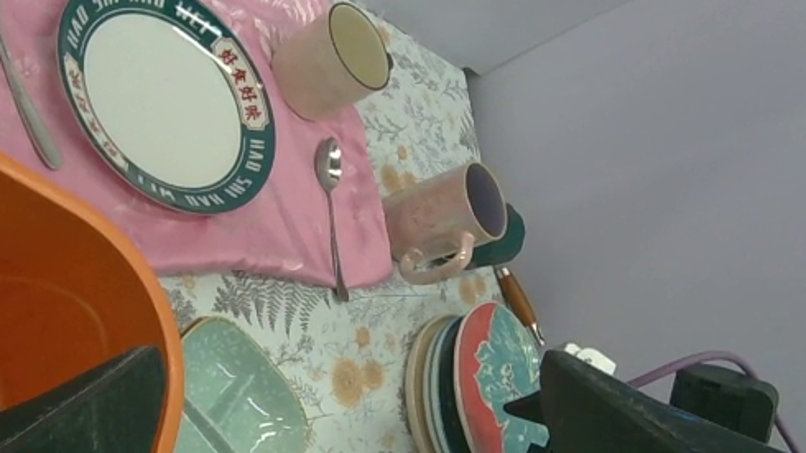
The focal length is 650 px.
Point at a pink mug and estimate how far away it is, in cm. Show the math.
Position in the image: (454, 211)
Endpoints: (391, 249), (503, 201)
Span in the image = √((503 − 391)² + (249 − 201)²) = 122 px
Physical span ≈ 13.4 cm
Depth = focal length × physical span ÷ span in the image = 650 × 13.4 ÷ 122 = 71.4 cm
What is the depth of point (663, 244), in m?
0.834
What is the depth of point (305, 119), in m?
0.651
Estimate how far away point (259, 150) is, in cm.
57.2
